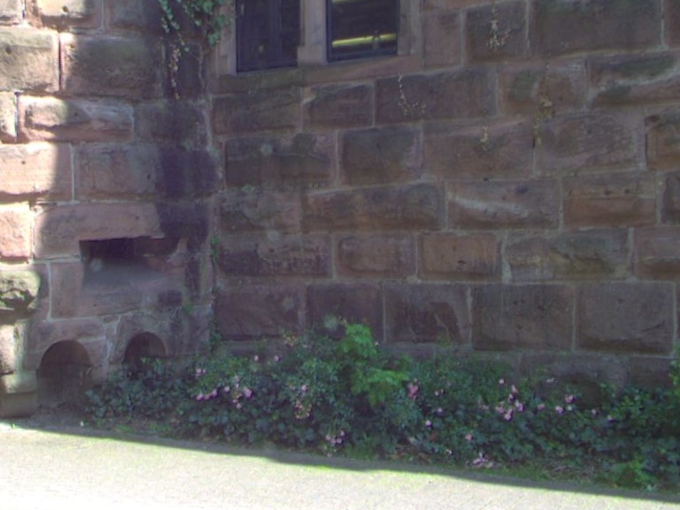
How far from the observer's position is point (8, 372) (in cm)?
675

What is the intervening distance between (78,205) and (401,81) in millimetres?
2658

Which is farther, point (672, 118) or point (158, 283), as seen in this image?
point (158, 283)

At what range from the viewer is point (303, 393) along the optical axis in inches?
245

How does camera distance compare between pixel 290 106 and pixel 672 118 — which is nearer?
pixel 672 118

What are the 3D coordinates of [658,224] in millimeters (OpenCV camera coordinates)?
(2127, -194, 6818)

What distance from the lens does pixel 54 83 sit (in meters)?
6.93

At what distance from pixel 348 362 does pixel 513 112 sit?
2165 mm

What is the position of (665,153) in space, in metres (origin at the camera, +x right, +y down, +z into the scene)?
(2.14, -0.66, 6.76)

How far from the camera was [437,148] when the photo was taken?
733 cm

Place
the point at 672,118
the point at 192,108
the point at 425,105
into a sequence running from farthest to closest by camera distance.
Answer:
the point at 192,108, the point at 425,105, the point at 672,118

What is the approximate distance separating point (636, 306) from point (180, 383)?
348cm

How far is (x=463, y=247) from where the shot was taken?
23.9 ft

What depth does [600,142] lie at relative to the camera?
22.6 ft

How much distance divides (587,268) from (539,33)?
1648 millimetres

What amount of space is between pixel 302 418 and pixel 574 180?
2.57 meters

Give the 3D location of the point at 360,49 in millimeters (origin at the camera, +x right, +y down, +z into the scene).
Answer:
(141, -1605, 7736)

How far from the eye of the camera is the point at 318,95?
7700 millimetres

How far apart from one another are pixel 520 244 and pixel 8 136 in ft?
12.7

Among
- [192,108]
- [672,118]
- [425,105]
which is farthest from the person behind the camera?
[192,108]

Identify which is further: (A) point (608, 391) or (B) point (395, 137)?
(B) point (395, 137)

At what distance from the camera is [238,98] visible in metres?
7.93

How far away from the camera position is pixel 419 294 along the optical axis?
7.38 m
